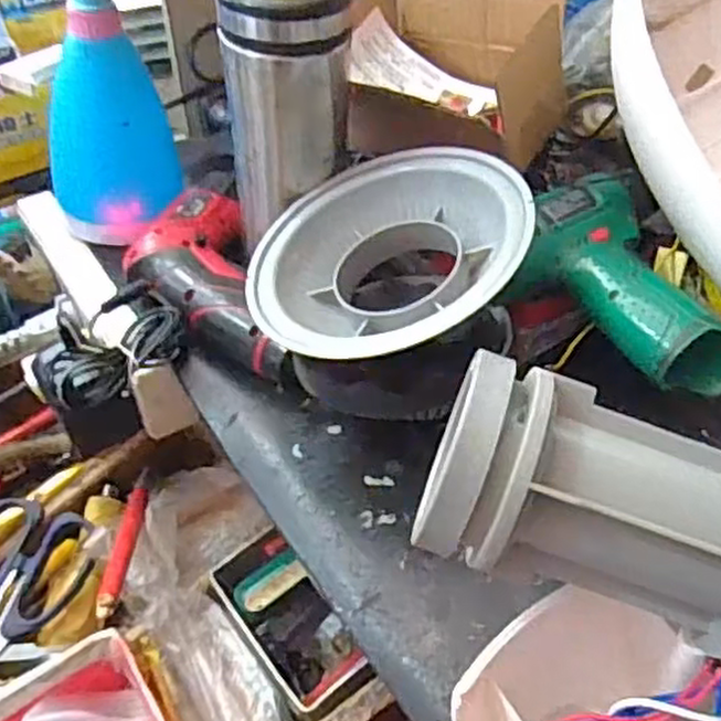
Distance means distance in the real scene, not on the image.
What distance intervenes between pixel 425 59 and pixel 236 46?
0.185 meters

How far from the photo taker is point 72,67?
515 millimetres

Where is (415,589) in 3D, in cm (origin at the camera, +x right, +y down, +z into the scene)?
(2.8, 11.0, 39.7)

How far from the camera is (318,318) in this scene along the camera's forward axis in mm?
437

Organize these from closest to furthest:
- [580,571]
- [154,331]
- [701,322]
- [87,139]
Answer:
[580,571], [701,322], [154,331], [87,139]

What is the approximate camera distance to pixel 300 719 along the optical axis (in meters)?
0.453

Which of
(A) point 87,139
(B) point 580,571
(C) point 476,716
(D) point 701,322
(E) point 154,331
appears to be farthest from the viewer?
(A) point 87,139

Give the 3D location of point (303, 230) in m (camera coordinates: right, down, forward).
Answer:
(-0.031, -0.073, 0.459)

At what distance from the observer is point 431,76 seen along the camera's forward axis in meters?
0.571

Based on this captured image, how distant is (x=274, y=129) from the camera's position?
0.469m

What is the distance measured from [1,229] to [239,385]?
1.087 ft

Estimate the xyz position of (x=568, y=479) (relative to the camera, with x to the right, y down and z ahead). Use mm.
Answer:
(64, 36, 245)

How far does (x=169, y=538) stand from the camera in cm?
53.4

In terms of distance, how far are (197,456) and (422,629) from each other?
0.253m

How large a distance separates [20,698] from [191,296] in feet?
0.779

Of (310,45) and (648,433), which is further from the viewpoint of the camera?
(310,45)

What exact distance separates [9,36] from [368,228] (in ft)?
1.156

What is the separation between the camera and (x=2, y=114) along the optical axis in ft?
2.015

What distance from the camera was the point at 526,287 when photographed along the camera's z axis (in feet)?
1.533

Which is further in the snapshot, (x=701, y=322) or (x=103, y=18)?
(x=103, y=18)

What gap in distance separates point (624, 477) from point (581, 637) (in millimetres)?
102

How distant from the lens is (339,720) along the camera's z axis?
0.424m

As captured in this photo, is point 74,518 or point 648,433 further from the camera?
point 74,518
